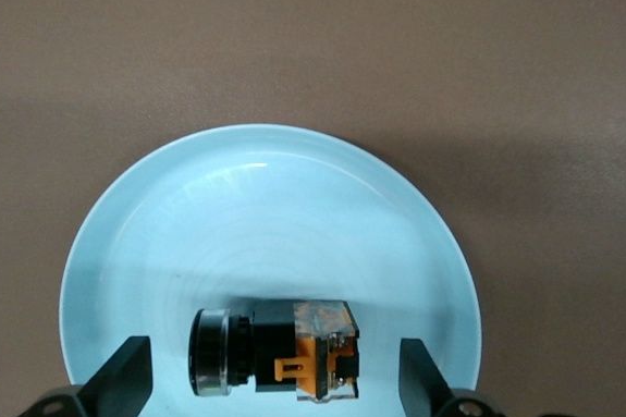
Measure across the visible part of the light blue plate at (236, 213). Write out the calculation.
True span ≈ 18.1 cm
Edges: (62, 291), (474, 291)
Apparent span = 474 − 62 = 412 px
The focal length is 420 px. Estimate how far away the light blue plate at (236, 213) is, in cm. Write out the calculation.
Distance = focal length × true span ÷ apparent span = 420 × 18.1 ÷ 412 = 18.5 cm
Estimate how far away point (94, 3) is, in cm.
19.1
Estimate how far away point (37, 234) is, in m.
0.209
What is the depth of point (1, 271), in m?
0.213
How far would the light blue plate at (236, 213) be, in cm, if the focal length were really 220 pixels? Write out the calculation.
Distance = focal length × true span ÷ apparent span = 220 × 18.1 ÷ 412 = 9.7 cm
